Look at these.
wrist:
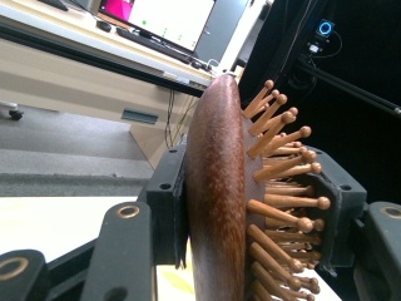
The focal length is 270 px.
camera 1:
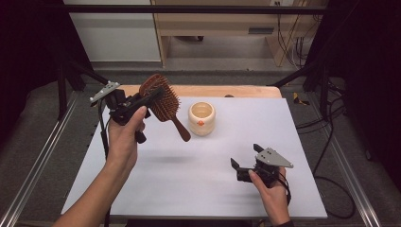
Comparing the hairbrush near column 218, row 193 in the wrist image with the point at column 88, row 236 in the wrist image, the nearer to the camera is the hairbrush near column 218, row 193 in the wrist image.
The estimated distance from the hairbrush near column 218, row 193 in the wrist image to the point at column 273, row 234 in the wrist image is 0.03 metres.
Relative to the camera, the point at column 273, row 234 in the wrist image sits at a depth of 0.08 metres.
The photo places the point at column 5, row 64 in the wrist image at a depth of 1.15 metres.
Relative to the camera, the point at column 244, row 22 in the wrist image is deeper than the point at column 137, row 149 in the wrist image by 2.77 metres.
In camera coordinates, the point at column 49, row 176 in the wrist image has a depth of 1.42 metres.
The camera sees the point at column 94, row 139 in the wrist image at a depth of 1.91 metres.
